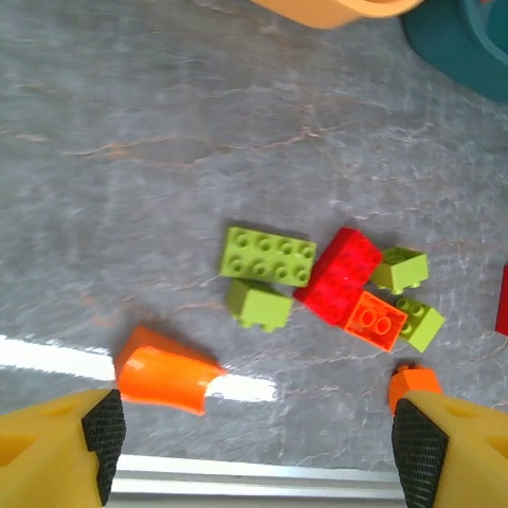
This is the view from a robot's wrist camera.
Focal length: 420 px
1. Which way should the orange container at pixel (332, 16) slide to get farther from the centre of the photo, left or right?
right
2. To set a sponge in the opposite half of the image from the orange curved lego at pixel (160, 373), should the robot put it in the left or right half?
right
